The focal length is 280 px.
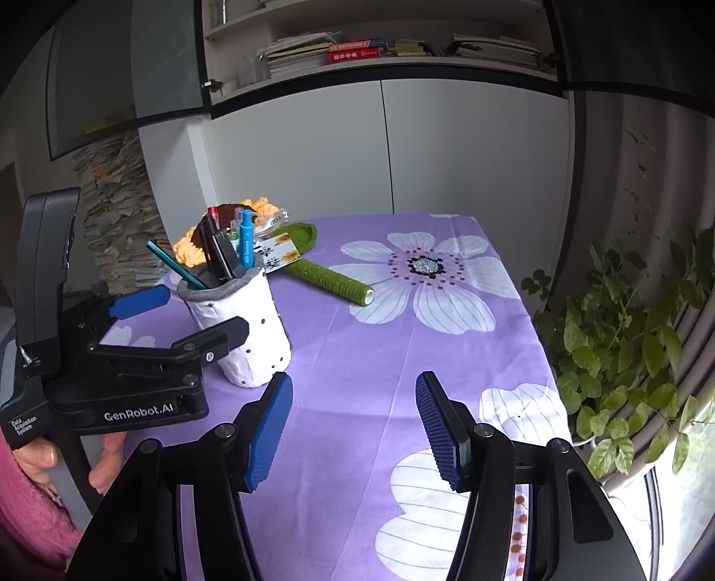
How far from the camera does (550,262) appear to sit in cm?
70.9

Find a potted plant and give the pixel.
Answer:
[635, 349]

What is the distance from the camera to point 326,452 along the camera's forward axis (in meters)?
0.17

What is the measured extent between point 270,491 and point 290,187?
735 mm

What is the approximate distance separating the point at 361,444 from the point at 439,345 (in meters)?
0.11

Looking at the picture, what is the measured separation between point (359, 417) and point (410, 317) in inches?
4.74

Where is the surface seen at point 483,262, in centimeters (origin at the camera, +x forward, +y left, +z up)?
(33.8, -17.1, 5.8)

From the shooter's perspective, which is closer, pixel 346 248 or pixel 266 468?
pixel 266 468

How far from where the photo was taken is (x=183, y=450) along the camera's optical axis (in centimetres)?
6.7

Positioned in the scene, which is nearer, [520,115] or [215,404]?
[215,404]

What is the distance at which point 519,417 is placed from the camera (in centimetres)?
16.3

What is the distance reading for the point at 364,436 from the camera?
174mm

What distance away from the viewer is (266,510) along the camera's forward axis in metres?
0.13

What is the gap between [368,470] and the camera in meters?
0.15

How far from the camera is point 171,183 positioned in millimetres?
662

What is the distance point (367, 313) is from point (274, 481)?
0.18 metres

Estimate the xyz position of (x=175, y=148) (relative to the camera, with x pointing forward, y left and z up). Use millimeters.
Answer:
(590, 534, 466)

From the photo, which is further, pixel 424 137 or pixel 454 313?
pixel 424 137
